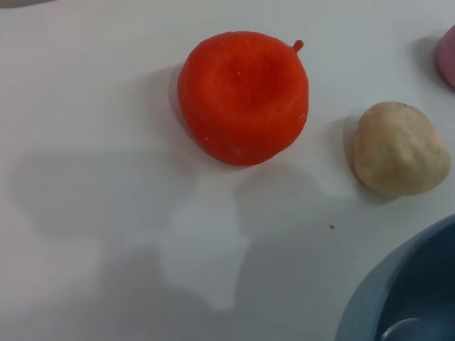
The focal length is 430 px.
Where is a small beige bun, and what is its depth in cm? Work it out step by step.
Location: (399, 150)
Edges: (372, 105), (417, 194)
Apparent span = sqrt((417 - 372)^2 + (194 - 105)^2) = 100 px
True span ≈ 6.6 cm
Distance from the camera = focal length * true span / apparent span = 430 * 6.6 / 100 = 28.4 cm
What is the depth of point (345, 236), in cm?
28.2
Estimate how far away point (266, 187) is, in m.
0.283
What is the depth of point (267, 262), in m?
0.262
